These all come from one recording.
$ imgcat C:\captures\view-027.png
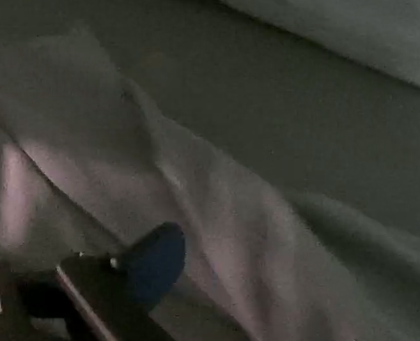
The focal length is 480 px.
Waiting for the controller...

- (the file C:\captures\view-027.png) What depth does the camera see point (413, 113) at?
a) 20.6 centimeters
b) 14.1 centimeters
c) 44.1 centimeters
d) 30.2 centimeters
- c) 44.1 centimeters
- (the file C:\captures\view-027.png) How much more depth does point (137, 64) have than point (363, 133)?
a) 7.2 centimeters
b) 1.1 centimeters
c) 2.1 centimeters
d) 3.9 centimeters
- a) 7.2 centimeters
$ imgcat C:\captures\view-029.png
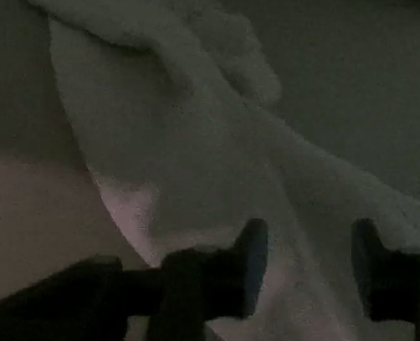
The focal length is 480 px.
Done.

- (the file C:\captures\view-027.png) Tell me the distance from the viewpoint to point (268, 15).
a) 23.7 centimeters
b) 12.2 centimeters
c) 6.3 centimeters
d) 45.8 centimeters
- d) 45.8 centimeters
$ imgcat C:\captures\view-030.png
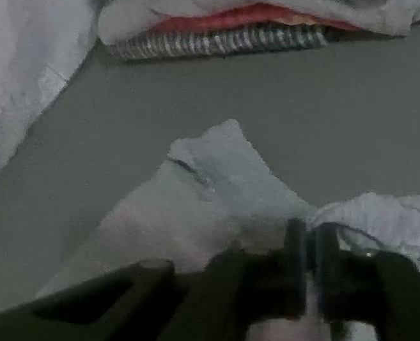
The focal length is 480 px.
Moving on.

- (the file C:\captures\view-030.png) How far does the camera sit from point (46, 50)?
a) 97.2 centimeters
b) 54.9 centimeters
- b) 54.9 centimeters
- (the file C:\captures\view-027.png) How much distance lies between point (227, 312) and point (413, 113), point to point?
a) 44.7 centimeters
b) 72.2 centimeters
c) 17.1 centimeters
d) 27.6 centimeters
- d) 27.6 centimeters
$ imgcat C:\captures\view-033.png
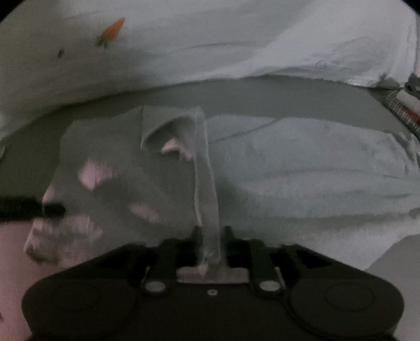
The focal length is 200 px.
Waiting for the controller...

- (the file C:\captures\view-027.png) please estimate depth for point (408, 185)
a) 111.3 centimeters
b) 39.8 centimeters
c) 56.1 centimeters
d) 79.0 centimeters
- b) 39.8 centimeters
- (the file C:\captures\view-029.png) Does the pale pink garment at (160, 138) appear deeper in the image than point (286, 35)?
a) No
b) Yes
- a) No
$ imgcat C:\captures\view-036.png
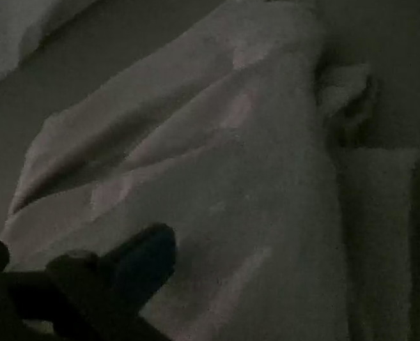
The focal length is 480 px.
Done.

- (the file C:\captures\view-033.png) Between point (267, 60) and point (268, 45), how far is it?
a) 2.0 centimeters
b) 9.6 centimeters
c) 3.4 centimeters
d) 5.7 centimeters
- c) 3.4 centimeters
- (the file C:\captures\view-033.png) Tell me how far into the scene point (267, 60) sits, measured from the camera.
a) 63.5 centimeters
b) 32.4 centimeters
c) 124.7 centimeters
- b) 32.4 centimeters
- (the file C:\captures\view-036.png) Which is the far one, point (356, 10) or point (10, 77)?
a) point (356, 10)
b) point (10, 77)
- b) point (10, 77)
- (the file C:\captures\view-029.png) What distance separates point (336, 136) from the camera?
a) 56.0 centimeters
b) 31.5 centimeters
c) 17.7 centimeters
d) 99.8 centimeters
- b) 31.5 centimeters
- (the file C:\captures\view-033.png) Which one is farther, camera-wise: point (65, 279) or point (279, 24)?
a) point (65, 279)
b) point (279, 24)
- b) point (279, 24)
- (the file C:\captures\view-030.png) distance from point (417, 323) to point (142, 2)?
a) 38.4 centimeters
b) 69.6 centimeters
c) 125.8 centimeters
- a) 38.4 centimeters
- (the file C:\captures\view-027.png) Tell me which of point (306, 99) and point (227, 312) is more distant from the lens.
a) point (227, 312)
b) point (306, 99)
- b) point (306, 99)
